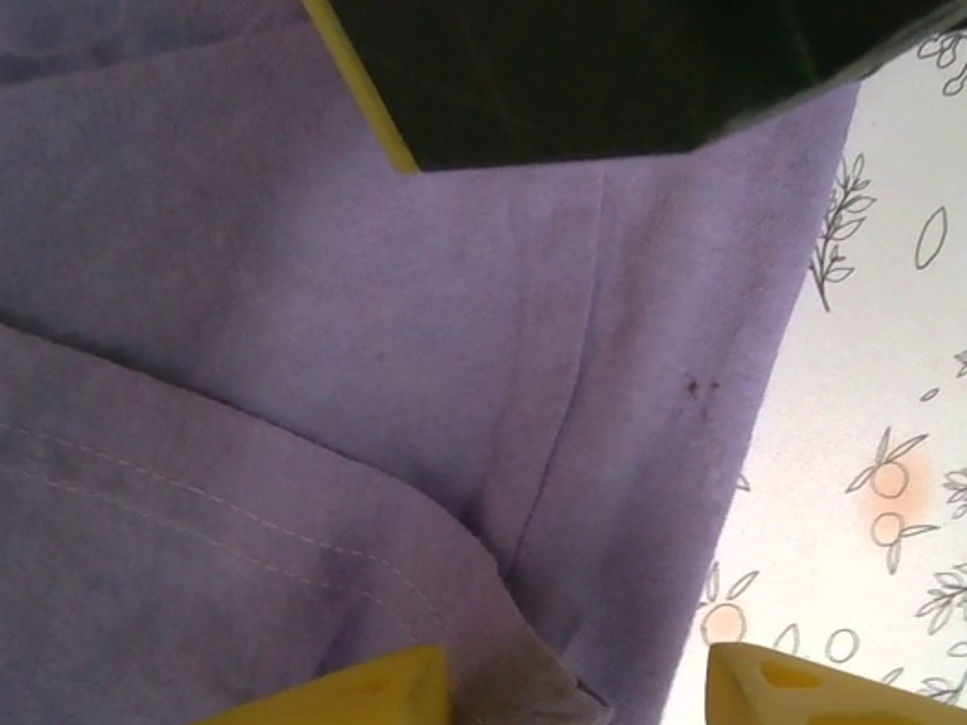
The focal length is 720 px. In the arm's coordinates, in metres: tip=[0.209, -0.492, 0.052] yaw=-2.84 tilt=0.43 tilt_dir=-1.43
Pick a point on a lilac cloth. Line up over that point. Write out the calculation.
Lilac cloth: at (316, 410)
Going straight down, the gripper lands at: (567, 615)
Error right in the image ≈ -0.040 m
Error up in the image ≈ 0.034 m
Image right, in the arm's axes = (cos(yaw), sin(yaw)) = (cos(-2.84), sin(-2.84)) = (-0.955, -0.297)
Image up, in the arm's axes = (-sin(yaw), cos(yaw)) = (0.297, -0.955)
Move = error right × image right + error up × image up = -0.040 × (-0.955, -0.297) + 0.034 × (0.297, -0.955) = (0.048, -0.021) m
Target = tip + move = (0.209, -0.492) + (0.048, -0.021) = (0.257, -0.513) m
Length of the move = √(0.048² + (-0.021)²) = 0.052 m
Lined up before moving (within 0.02 m)? 0.052 ≥ 0.02, so no
